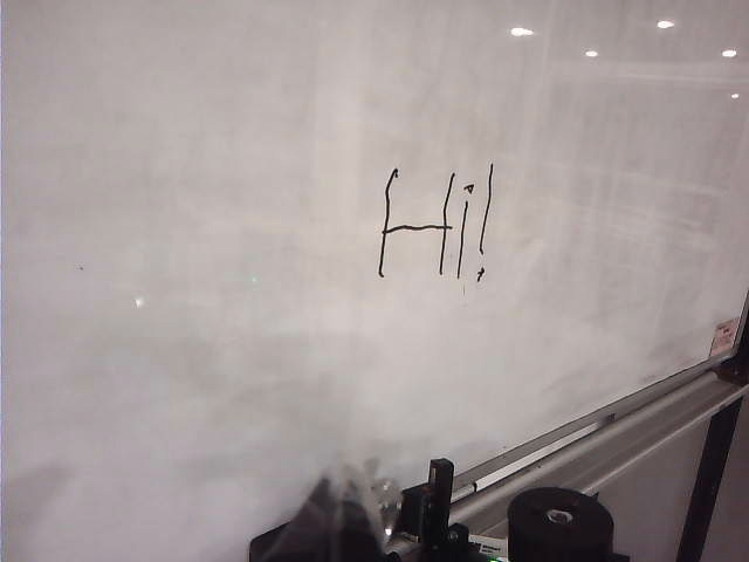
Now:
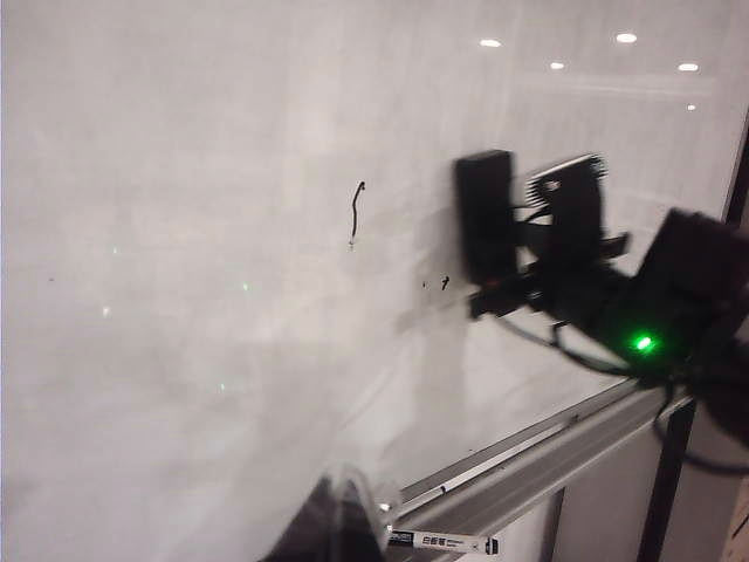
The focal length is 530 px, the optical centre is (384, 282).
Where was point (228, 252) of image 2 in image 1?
[259, 240]
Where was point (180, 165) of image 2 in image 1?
[211, 150]
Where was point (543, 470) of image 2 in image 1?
[580, 470]
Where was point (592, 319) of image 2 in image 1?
moved
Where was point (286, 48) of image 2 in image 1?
[317, 29]
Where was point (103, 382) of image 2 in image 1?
[134, 371]
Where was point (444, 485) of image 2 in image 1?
[476, 483]
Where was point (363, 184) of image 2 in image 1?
[396, 171]
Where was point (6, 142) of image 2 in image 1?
[35, 125]
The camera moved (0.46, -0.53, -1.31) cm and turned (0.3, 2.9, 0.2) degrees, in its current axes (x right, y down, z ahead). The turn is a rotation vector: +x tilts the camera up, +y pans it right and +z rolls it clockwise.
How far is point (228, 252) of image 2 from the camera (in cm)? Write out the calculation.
Same point in image 1: (259, 240)
Lens distortion: small
Corrected for the turn = (259, 240) rotated by (-0.3, -2.9, -0.2) degrees = (230, 243)
Disparity in y = 243 - 252 = -9 px, too small to triangulate
Estimated depth: about 36.5 cm
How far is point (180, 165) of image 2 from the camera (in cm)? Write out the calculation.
Same point in image 1: (211, 150)
Lens distortion: small
Corrected for the turn = (211, 150) rotated by (-0.3, -2.9, -0.2) degrees = (181, 151)
Disparity in y = 151 - 165 = -14 px
Pixels from centre = 151 - 282 = -131 px
Depth = (focal length * move down - pixels from centre * move ahead) / disparity = (530 * (-0.53) - (-131) * (-1.31)) / (-14) = (-280.9 - 171.61) / (-14) = -452.51 / (-14) = 32.3 cm
